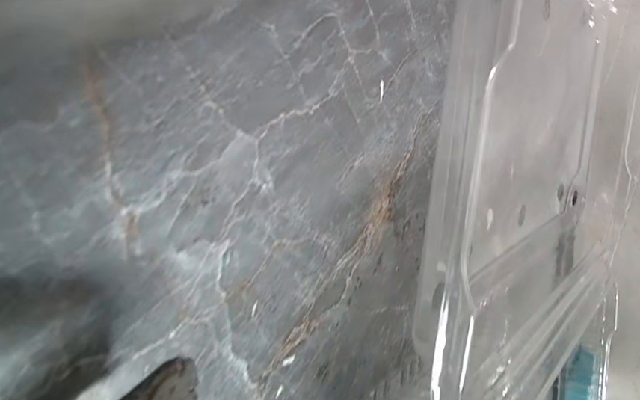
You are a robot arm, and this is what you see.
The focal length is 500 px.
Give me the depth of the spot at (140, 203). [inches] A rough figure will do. Estimated at 4 inches.
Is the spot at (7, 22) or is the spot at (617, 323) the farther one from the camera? Looks like the spot at (617, 323).
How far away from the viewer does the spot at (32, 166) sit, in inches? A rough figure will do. It's about 4 inches away.
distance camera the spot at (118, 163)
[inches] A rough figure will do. Roughly 4 inches from the viewpoint.
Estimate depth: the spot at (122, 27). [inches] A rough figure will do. Maybe 4 inches.
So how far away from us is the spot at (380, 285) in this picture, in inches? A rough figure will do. Maybe 7 inches.
